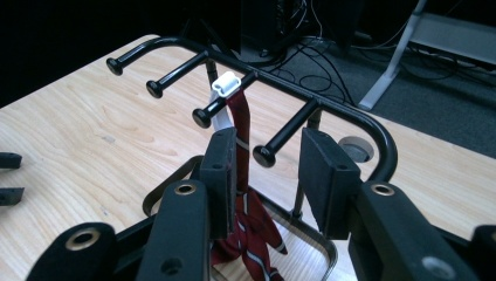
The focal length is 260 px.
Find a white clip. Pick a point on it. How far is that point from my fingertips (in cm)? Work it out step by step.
Where the fingertips would meet: pixel (267, 155), depth ≈ 11.2 cm
White clip: pixel (226, 84), depth ≈ 14.4 cm
Forward = object depth − fingertip depth = 14.4 − 11.2 = 3.2 cm
Right of the fingertips ≈ -2.1 cm
Down from the fingertips ≈ -3.8 cm
Total distance = √(forward² + right² + down²) = √(3.2² + (-2.1)² + (-3.8)²) = 5.4 cm
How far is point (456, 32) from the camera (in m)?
1.205
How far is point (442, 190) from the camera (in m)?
0.312
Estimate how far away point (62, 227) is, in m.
0.298
